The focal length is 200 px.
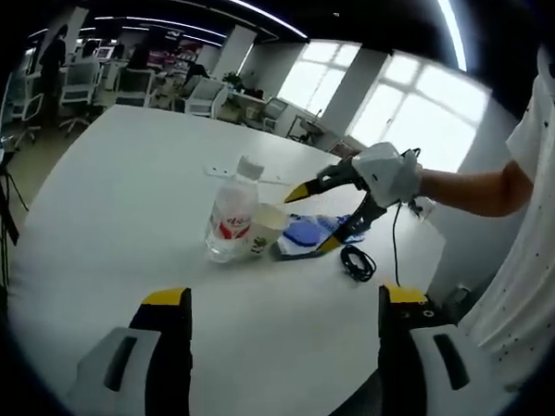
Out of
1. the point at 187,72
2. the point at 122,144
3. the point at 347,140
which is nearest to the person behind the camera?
the point at 122,144

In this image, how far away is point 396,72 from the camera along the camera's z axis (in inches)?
78.60

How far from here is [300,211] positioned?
0.554 metres

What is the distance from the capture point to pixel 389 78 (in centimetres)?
210.2

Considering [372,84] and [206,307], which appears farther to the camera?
[372,84]

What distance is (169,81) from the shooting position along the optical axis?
3275 mm

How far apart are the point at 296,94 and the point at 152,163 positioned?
4.097 metres

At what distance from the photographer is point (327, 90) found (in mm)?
3075

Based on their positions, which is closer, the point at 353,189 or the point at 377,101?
the point at 353,189

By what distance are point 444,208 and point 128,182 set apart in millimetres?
2578

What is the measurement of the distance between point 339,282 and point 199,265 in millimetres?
282

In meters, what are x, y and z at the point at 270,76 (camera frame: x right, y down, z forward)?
(-0.236, -3.577, 4.444)

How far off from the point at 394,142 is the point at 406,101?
0.657 meters

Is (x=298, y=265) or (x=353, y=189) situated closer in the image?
(x=298, y=265)

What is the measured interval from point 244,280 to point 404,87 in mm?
3082

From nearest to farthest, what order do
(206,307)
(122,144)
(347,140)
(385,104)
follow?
1. (206,307)
2. (122,144)
3. (385,104)
4. (347,140)

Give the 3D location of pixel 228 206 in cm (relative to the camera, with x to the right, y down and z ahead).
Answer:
(-6.3, -0.2, 24.3)

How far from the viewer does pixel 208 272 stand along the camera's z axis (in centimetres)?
27.9

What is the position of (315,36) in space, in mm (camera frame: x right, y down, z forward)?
(821, -3901, 3093)

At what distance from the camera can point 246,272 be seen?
31.2cm

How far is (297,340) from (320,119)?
11.459 ft

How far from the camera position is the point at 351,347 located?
0.828 feet

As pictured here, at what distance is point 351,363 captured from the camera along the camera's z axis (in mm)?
225
